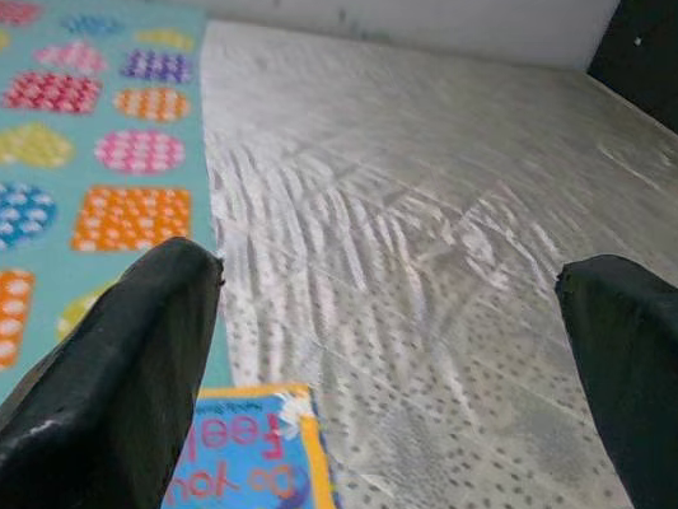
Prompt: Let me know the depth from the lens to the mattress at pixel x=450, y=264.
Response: 71.5 centimetres

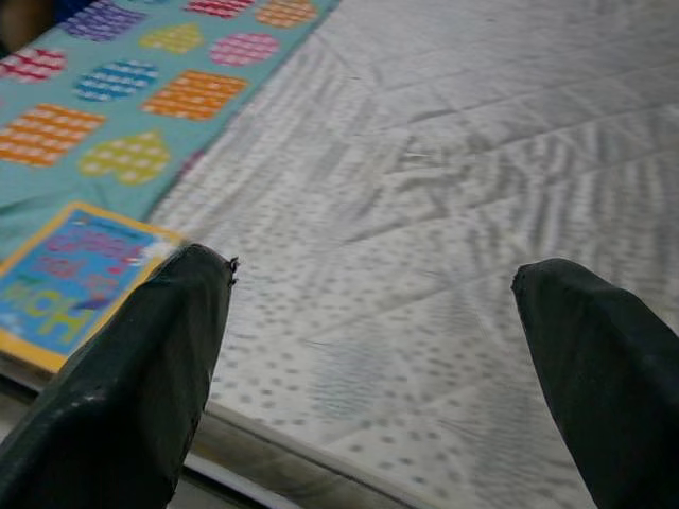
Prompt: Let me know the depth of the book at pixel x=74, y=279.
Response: 46.7 centimetres

